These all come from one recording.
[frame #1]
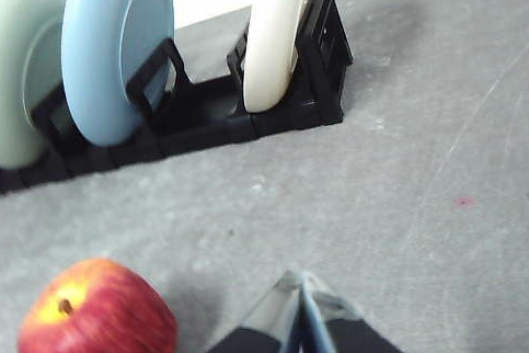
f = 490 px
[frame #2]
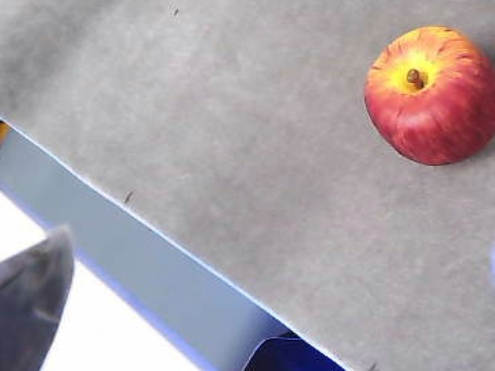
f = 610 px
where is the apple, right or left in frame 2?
Right
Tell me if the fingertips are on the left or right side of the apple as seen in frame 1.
Right
